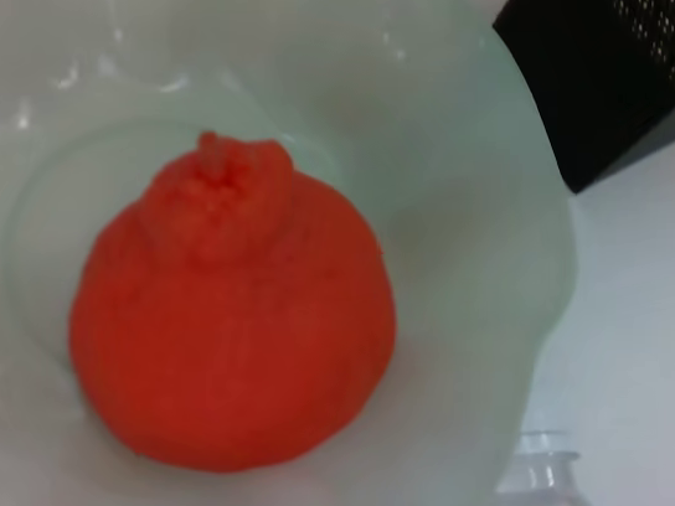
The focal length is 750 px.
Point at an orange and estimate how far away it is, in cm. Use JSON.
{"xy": [231, 323], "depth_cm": 16.7}
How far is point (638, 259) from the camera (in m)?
0.285
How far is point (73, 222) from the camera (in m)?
0.231
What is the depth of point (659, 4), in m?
0.223
